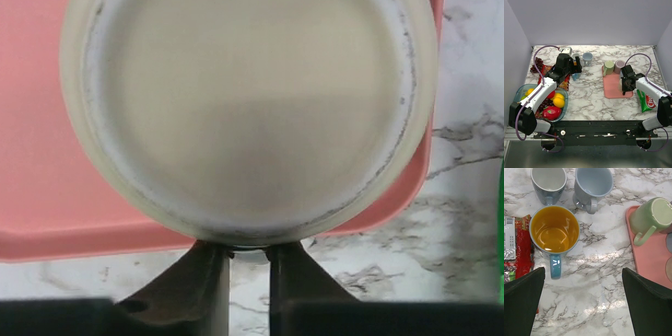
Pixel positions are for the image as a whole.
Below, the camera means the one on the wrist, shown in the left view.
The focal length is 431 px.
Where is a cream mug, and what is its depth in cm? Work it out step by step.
Location: (252, 67)
Edge pixels: (60, 74), (436, 74)
Size in the image = 436 - 60 = 376 px
Actual size: about 9.1 cm
Distance = focal length * actual size / size in the image = 431 * 9.1 / 376 = 10.4 cm
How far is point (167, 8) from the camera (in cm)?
9.5
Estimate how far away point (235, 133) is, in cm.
10.7
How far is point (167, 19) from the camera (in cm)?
9.6
